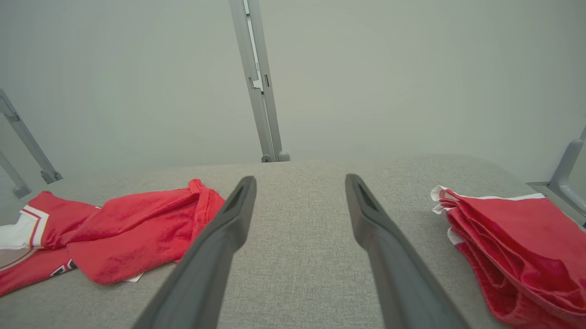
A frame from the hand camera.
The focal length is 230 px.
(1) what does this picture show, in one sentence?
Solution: it shows a two-fingered gripper over a grey surface with red cloth items lying on either side.
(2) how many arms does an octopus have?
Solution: an octopus has eight arms.
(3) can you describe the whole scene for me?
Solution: a gripper with two dark fingers is reaching over a speckled grey surface. there's a crumpled red and white piece of fabric on the left and a folded red one with white edging on the right. behind them is a plain pale backdrop with some grey metal bars.
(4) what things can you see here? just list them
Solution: two red and white cloth items, gripper fingers, grey surface, metal bars, pale wall
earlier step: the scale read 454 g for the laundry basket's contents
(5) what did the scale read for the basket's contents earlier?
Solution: it read 454 g.
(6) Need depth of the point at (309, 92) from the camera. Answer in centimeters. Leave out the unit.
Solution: 69.4
